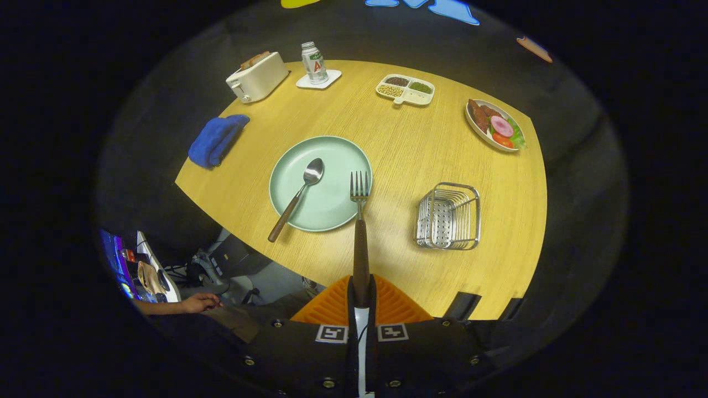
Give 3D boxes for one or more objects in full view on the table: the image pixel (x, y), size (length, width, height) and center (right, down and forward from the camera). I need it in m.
1. metal wire basket: [449, 215], [0.148, 0.142, 0.088], [0.177, 0.020, 0.271] m
2. light green plate: [326, 205], [0.227, 0.205, 0.017], [-0.075, -0.048, 0.358] m

